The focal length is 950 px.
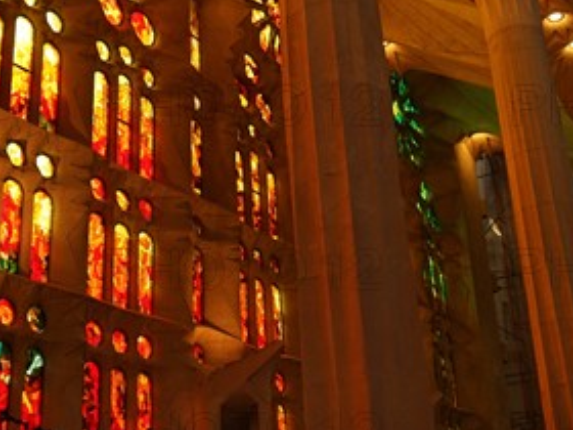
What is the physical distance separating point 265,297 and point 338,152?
37.9ft

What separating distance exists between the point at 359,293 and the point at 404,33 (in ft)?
51.6

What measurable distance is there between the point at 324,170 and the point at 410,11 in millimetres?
14177

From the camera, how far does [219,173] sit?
1782cm

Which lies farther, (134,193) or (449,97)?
(449,97)

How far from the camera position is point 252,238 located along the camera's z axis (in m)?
18.2

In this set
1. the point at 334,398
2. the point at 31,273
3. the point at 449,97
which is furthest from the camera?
the point at 449,97

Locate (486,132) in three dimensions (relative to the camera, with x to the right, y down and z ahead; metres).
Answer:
(5.86, -2.44, 27.62)

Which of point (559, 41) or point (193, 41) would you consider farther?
point (193, 41)

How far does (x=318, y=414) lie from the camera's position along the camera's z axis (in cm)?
652

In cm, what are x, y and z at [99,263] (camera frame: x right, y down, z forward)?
(-290, 74, 1480)

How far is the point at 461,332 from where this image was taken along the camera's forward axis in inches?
981

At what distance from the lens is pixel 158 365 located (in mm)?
15175

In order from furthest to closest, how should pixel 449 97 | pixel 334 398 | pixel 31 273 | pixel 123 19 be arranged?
pixel 449 97 → pixel 123 19 → pixel 31 273 → pixel 334 398

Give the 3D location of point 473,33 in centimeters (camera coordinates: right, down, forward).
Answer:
(390, -377, 1948)

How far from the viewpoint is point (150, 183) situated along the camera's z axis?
15.8m

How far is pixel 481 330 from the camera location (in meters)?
25.1

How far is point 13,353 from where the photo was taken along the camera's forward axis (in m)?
12.7

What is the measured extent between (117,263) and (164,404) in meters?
2.34

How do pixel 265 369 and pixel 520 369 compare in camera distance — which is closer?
pixel 265 369

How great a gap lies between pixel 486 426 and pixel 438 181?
685cm

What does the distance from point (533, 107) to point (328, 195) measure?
518 cm

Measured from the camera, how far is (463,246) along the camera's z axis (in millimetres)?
26075
